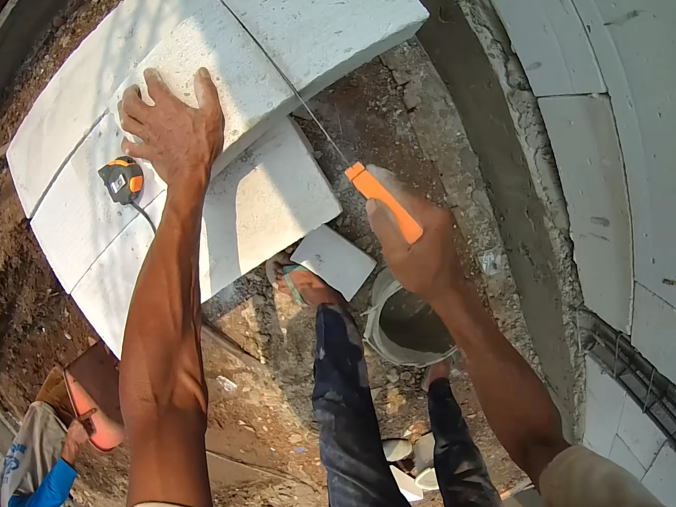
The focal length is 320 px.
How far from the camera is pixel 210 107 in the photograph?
0.317 metres

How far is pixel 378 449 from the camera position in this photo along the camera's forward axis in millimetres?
528

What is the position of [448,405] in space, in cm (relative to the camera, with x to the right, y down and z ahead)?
(30.7, 43.8, 80.0)

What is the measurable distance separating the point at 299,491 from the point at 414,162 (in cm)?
194.9

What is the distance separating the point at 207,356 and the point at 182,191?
0.937 meters

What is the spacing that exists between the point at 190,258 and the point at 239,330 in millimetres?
764

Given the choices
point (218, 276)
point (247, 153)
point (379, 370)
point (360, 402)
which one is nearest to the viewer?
point (247, 153)

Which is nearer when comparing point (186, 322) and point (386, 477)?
point (186, 322)

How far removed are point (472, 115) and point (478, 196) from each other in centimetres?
25.3

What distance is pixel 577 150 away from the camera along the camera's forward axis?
43.5 cm

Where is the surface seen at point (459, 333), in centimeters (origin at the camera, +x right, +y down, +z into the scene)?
(12.7, 8.5, 31.2)

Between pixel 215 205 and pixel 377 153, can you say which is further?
pixel 377 153

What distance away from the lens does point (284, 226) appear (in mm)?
496

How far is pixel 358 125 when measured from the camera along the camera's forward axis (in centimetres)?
83.1

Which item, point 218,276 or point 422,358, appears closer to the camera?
point 218,276

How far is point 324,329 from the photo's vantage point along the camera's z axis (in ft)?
2.549

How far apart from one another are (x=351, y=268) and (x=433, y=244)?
536 mm

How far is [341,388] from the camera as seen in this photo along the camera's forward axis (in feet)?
2.090

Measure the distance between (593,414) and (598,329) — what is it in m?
0.358

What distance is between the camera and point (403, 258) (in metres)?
0.300

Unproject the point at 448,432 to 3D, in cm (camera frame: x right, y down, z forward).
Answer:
(29.5, 49.9, 74.4)

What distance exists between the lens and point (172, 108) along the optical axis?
0.974 feet

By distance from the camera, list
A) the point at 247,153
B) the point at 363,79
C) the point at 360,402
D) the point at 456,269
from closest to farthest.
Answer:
the point at 456,269 → the point at 247,153 → the point at 360,402 → the point at 363,79
